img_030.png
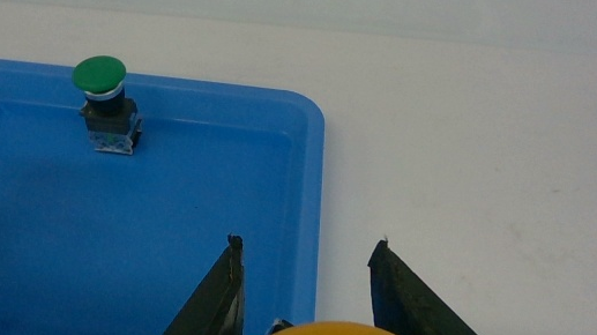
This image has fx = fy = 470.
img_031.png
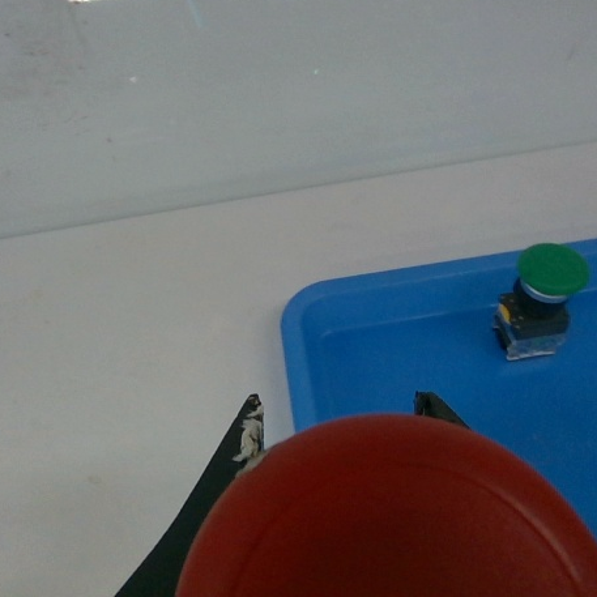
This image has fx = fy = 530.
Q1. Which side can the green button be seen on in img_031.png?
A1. Right

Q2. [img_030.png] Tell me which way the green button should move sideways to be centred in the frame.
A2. Right

